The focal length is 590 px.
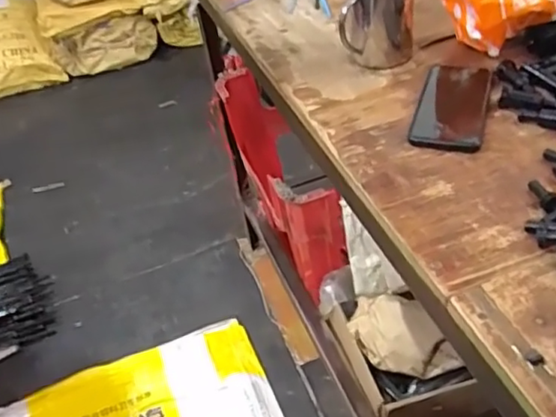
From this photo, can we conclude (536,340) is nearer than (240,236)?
Yes

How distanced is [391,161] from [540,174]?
5.62 inches

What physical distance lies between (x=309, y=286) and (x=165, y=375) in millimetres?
381

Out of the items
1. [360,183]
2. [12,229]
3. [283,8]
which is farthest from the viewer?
[12,229]

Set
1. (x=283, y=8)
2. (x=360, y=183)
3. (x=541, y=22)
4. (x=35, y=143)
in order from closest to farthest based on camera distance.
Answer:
(x=360, y=183) < (x=541, y=22) < (x=283, y=8) < (x=35, y=143)

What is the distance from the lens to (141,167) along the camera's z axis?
70.54 inches

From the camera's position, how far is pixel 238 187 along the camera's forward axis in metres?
1.381

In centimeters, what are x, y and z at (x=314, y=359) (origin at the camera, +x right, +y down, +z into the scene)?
(7.9, 32.1, 124.9)

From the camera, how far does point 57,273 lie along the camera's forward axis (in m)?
1.536

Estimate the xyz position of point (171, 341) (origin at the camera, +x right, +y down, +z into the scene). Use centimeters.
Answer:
(-23.5, 29.7, 133.1)

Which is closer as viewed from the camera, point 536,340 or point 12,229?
point 536,340

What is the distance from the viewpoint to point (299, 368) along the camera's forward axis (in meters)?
1.232

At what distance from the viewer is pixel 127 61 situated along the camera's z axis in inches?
89.23

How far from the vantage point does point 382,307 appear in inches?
38.90

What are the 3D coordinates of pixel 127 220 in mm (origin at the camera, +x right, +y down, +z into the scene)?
(-420, 35, 1675)

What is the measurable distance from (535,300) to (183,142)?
1470 mm

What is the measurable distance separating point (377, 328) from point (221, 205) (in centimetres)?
73.1

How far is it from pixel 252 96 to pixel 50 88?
132.7 cm

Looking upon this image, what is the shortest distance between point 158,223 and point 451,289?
127.0 cm

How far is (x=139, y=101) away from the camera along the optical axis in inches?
80.25

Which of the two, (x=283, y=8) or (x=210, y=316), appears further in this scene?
(x=210, y=316)

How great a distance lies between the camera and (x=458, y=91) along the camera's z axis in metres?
0.748

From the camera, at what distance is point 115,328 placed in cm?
141.4
